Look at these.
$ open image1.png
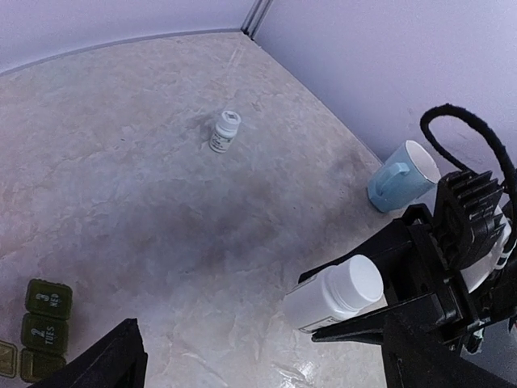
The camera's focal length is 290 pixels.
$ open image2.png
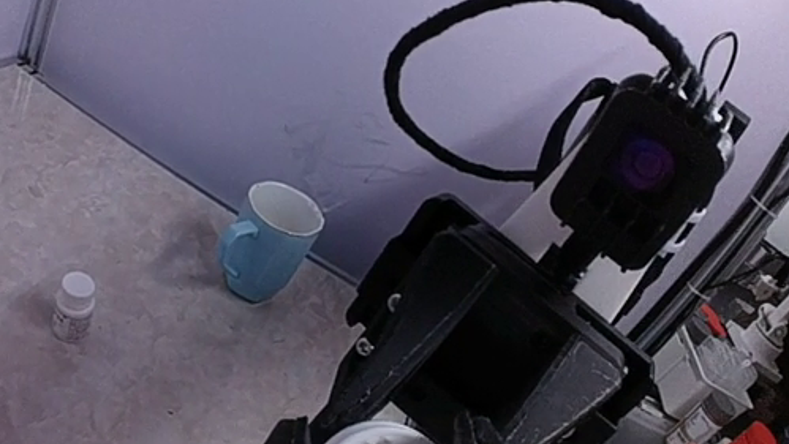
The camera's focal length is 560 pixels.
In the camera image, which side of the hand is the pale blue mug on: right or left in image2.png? Left.
